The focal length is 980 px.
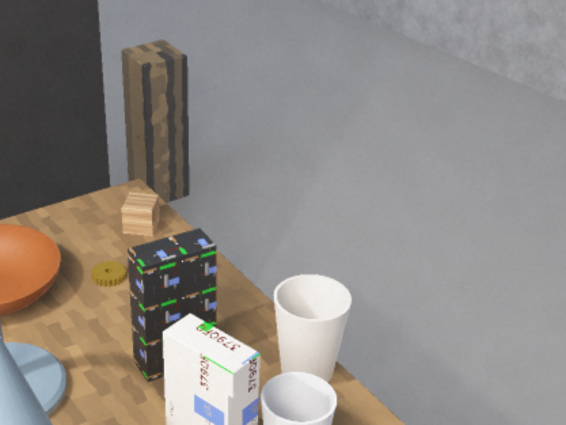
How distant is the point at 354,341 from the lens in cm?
258.8

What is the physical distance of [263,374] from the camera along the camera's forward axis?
3.788 feet

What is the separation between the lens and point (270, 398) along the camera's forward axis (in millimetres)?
992

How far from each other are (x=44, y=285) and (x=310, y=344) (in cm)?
34.8

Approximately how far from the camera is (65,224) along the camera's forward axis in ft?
4.615

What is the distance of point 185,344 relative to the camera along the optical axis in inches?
36.58

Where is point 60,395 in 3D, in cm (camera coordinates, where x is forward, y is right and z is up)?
(108.5, -25.0, -20.7)

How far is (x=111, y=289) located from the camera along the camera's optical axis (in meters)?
1.279

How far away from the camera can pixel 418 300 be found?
2750 millimetres

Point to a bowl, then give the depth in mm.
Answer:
[8,261], 1306 mm

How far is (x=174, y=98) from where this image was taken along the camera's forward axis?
9.691 ft

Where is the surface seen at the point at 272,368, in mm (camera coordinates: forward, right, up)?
(1164, -13, -185)
